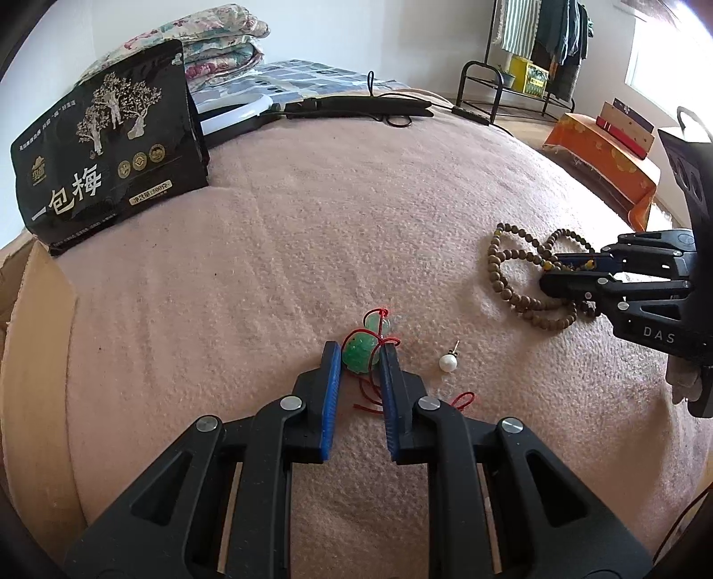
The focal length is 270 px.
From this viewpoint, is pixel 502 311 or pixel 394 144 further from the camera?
pixel 394 144

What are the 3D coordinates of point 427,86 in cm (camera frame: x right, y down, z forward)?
(50.0, -139.2, 156.8)

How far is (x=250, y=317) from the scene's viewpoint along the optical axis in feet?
0.448

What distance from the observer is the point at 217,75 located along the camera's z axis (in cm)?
66.0

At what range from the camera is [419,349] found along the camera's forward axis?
0.423ft

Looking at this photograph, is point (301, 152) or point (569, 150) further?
point (569, 150)

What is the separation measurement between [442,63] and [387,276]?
2.098 m

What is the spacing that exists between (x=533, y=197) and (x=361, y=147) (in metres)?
0.187

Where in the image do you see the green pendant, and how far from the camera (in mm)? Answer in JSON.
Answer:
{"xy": [357, 354], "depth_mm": 117}

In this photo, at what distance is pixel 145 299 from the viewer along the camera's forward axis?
5.47 inches

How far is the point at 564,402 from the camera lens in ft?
0.355

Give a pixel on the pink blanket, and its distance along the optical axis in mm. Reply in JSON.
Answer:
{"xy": [312, 250], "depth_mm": 168}

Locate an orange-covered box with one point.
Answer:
(602, 152)

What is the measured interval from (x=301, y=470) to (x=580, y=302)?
0.199 metres

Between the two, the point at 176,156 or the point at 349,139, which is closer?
the point at 176,156

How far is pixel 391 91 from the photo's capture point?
44.8cm

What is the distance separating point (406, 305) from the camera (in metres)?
0.145

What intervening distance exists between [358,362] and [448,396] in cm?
4.5

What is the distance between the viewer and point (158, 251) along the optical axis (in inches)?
6.51

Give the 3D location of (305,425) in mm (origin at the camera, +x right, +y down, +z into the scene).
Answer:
(-15, 41, 70)
